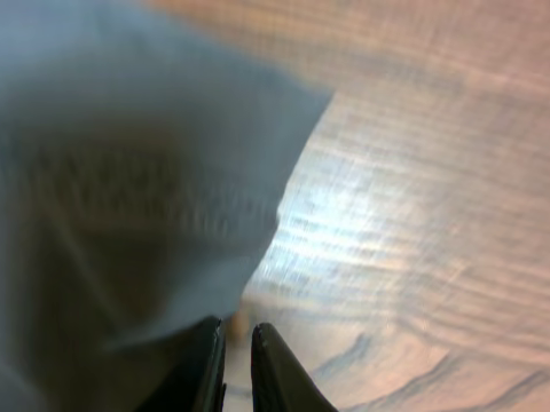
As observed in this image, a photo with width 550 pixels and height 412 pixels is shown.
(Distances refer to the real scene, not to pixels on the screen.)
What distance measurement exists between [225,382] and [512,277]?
10.3 cm

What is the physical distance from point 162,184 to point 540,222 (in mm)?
129

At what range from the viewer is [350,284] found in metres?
0.124

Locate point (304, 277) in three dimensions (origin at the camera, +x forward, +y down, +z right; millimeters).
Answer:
(121, 23, 9)

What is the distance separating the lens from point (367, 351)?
124mm

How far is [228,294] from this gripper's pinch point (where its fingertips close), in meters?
0.024

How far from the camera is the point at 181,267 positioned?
0.376 feet

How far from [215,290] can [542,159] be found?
121 mm

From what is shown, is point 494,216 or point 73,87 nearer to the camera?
point 73,87

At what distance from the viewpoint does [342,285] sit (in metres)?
0.123

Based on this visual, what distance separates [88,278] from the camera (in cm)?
11.0

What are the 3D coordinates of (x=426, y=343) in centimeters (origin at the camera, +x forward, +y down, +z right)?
(12.8, 4.6, 5.0)

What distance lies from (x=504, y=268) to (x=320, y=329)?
0.067 m

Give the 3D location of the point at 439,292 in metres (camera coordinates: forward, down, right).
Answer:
(0.129, 0.029, 0.054)

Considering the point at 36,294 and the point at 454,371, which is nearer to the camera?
the point at 36,294

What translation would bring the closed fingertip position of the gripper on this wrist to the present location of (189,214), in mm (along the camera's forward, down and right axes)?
(20, -31, -17)

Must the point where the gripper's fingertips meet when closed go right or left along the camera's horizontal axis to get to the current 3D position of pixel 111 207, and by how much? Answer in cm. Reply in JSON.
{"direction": "left", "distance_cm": 4.1}

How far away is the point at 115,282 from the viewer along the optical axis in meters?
0.111

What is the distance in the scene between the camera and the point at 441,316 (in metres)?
0.129

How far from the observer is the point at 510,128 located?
135 millimetres

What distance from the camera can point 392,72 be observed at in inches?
5.08

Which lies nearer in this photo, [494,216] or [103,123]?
[103,123]

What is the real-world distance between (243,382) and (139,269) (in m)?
0.049

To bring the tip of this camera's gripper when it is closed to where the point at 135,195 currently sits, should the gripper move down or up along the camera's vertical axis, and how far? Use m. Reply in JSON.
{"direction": "up", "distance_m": 0.037}
